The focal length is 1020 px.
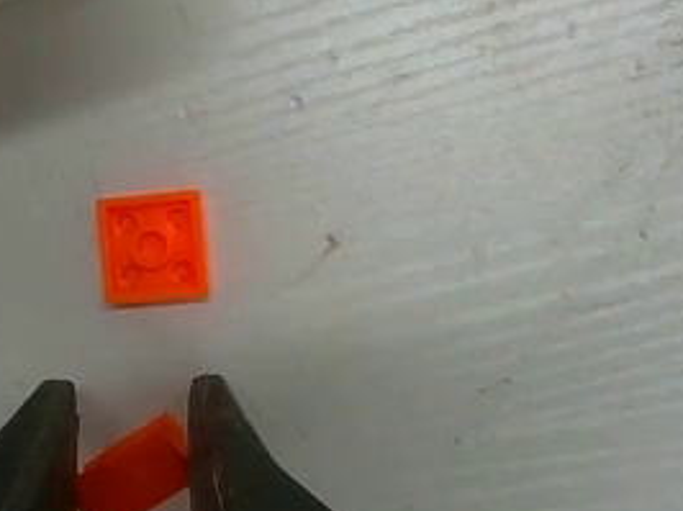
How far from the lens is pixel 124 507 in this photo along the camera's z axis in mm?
151

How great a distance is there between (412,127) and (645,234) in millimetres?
37

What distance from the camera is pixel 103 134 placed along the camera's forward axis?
15.4 centimetres

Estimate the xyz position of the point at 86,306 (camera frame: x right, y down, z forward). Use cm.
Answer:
(-4.0, 0.8, 15.4)

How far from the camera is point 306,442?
0.154 metres

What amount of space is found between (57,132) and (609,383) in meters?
0.090

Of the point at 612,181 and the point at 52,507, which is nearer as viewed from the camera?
the point at 52,507

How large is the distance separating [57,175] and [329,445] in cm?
5.9

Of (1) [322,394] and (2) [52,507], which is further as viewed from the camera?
(1) [322,394]

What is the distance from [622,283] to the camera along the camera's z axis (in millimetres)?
154

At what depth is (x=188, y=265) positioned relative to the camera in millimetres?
152

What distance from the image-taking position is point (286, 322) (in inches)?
6.07

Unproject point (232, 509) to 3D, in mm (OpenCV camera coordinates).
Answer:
(-10, 23, 93)

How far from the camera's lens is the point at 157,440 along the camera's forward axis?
0.151 metres

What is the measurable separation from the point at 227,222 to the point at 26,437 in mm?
53

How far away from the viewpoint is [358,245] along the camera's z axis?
154 mm

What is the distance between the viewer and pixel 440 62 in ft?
0.503

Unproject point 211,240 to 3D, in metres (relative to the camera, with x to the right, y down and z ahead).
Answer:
(-0.020, -0.002, 0.154)

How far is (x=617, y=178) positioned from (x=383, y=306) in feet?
0.124
